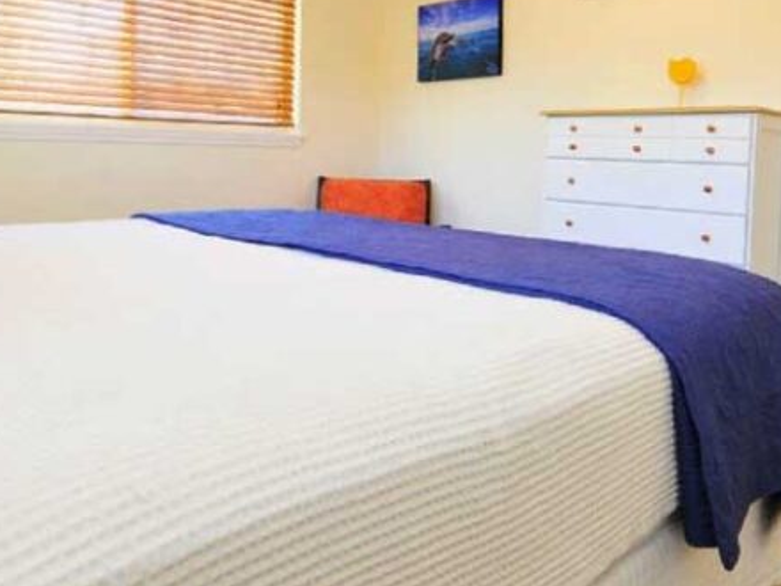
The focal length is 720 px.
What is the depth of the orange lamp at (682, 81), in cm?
306.1
